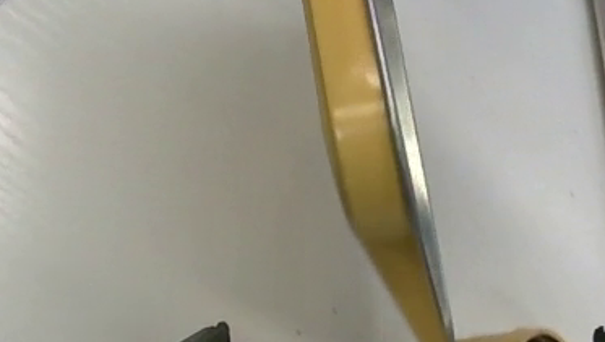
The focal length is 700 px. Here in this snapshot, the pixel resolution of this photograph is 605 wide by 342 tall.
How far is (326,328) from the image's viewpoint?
303 millimetres

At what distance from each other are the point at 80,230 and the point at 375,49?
0.181m

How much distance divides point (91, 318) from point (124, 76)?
0.095 meters

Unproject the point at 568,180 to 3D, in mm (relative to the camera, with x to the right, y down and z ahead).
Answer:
(161, 5, 410)

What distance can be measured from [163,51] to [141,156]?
47mm

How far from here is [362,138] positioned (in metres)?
0.114

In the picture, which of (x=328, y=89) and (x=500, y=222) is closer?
(x=328, y=89)

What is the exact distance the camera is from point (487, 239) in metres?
0.364

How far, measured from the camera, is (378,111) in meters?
0.114

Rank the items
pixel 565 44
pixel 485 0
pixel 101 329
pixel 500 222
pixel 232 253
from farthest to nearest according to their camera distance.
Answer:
pixel 565 44
pixel 485 0
pixel 500 222
pixel 232 253
pixel 101 329

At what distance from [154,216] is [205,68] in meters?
0.069

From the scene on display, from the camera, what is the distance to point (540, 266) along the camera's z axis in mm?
379

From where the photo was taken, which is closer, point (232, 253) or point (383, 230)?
point (383, 230)

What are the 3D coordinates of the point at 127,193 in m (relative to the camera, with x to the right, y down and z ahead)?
(-0.065, 0.010, 0.280)

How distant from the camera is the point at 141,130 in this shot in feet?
0.954

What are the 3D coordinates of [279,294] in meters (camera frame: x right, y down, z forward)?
(-0.009, 0.052, 0.298)

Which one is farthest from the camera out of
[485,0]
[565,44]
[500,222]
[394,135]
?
[565,44]

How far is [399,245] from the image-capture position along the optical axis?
0.407 feet

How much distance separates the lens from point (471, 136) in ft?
1.242

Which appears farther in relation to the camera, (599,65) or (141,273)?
(599,65)

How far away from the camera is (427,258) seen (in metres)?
0.130

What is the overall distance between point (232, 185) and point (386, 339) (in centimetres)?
9.8
